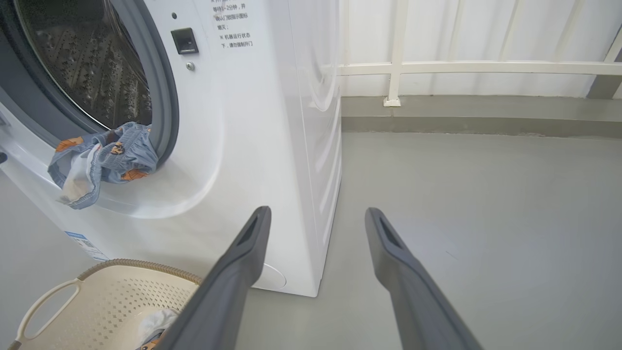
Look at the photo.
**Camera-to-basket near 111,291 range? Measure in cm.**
43.5cm

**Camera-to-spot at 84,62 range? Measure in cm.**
47.7cm

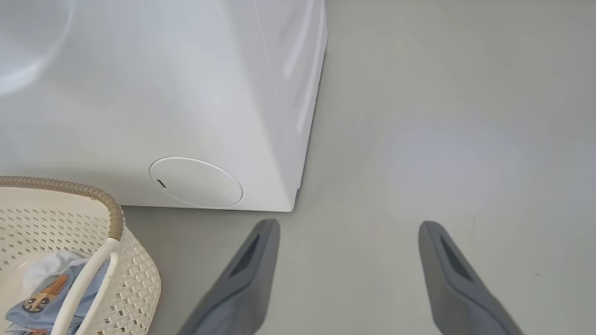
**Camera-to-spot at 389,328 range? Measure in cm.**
36.7cm

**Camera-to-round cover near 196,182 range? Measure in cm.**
43.1cm

